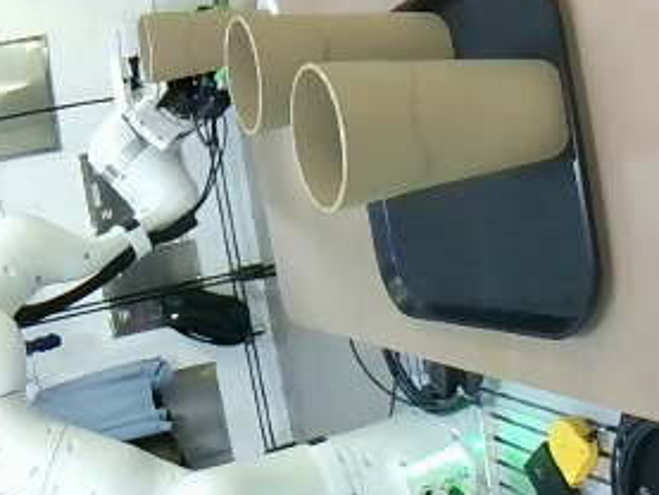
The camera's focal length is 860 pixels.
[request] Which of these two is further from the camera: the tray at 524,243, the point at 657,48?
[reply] That would be the tray at 524,243.
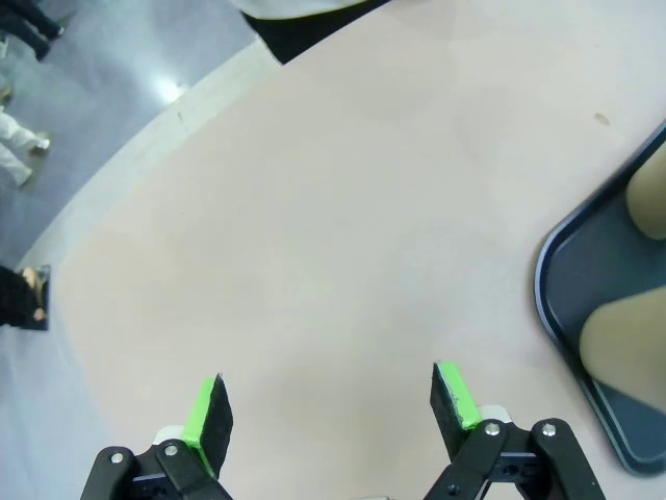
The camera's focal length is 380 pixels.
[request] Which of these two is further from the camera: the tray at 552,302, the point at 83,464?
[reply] That would be the point at 83,464.
